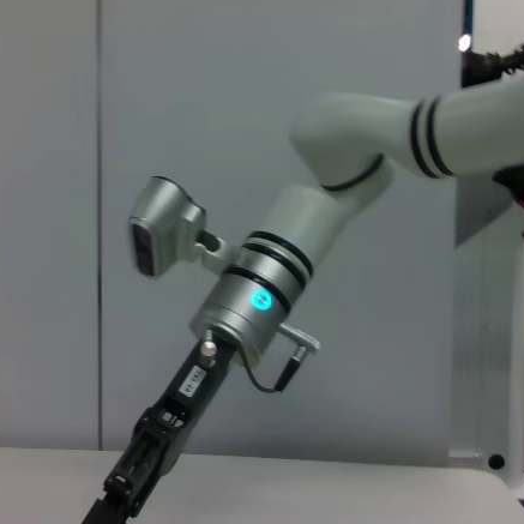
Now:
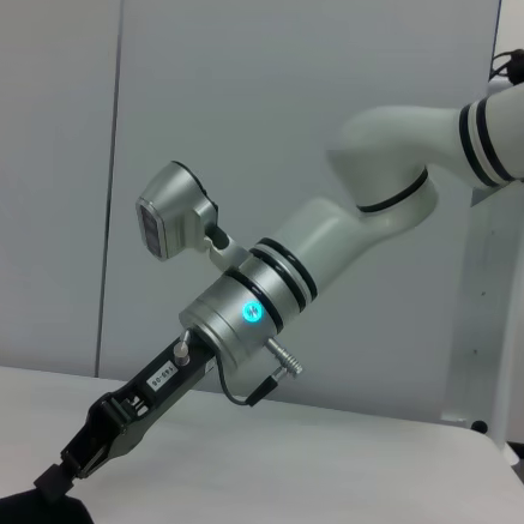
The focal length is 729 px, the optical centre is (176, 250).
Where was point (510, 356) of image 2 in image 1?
[517, 386]
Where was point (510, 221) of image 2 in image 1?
[500, 250]
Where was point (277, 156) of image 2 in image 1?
[258, 213]
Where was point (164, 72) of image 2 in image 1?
[141, 143]
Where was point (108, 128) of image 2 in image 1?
[91, 201]
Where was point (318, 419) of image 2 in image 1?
[324, 472]
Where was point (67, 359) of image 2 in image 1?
[69, 432]
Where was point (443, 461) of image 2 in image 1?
[451, 504]
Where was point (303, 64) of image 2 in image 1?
[274, 124]
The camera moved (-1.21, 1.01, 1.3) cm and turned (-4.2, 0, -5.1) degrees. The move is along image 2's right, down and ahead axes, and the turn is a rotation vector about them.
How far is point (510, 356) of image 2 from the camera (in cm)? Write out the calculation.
Match in image 1: (517, 386)
Lens distortion: small
With the camera's turn undone = (517, 386) rotated by (4.2, 0, 5.1) degrees = (502, 361)
Parallax in x = 502 − 510 = -8 px, too small to triangulate
Depth by eye ≈ 179.3 cm
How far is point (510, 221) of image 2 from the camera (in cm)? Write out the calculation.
Match in image 1: (500, 250)
Lens distortion: small
With the camera's turn undone = (500, 250) rotated by (4.2, 0, 5.1) degrees = (501, 225)
Parallax in x = 501 − 510 = -9 px, too small to triangulate
Depth by eye ≈ 175.4 cm
